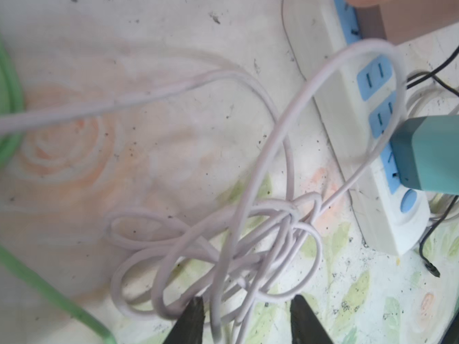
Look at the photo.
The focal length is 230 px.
(1) If the arm jogs its gripper a bit to the left in the camera image, does that move it toward or away from the teal charger?
Solution: Away from
(2) To move the teal charger toward the frame edge it is already nearest, should the wrist yaw left or right?
Solution: Left
(3) If you push the white power strip sideways from its left side, as seen from the camera, does it move toward the gripper or away from the gripper?
Solution: Away from the gripper
